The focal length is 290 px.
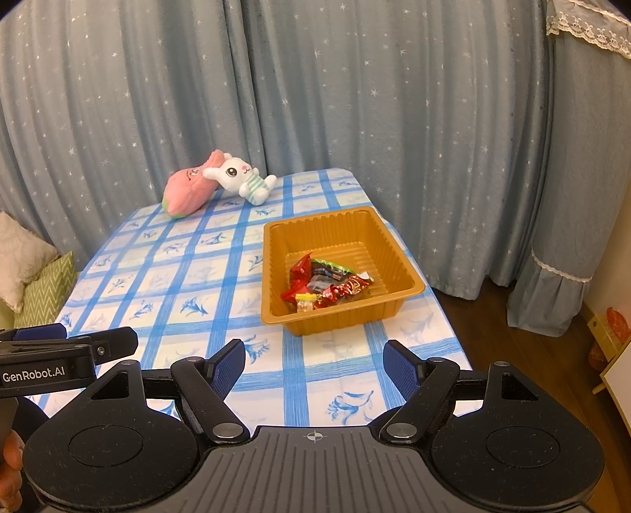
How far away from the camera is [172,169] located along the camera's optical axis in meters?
0.953

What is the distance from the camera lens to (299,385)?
334 millimetres

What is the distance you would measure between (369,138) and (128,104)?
858mm

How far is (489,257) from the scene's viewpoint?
3.934 feet

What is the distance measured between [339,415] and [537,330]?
134.5 cm

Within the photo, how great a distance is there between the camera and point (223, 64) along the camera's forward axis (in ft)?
2.408

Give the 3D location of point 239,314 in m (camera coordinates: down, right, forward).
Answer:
(0.090, -0.120, 0.452)

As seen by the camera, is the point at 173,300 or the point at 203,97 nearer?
the point at 173,300

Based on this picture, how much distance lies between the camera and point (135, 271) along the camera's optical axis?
1.953 ft

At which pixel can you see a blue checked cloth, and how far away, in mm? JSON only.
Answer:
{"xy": [188, 277], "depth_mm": 554}

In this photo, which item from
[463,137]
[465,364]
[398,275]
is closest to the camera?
[465,364]

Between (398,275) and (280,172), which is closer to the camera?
(398,275)

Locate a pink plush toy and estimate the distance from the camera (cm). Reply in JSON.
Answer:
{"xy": [188, 190], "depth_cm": 74.4}

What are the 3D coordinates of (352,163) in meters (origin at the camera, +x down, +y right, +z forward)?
(-0.335, 0.132, 1.033)

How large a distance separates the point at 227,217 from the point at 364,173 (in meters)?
0.543

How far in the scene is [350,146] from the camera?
996mm

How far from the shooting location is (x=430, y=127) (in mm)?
1003

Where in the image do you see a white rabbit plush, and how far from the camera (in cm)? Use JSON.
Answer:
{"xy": [244, 178], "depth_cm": 74.1}

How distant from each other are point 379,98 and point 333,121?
0.176 m

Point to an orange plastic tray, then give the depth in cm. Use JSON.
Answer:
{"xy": [398, 253], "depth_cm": 42.2}

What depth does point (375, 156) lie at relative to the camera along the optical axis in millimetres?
1004
